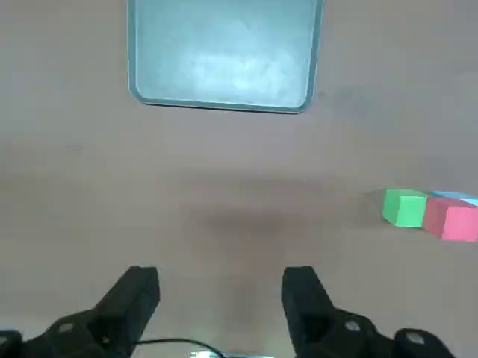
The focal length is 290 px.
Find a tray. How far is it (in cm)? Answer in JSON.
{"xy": [243, 55], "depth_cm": 53.8}
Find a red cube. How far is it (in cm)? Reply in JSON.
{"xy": [450, 219], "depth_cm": 47.8}
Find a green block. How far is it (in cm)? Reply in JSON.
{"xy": [404, 204], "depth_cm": 53.5}
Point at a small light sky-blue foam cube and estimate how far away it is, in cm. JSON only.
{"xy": [467, 198], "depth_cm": 54.0}
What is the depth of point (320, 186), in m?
0.588
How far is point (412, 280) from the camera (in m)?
0.630
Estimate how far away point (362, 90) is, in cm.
54.7
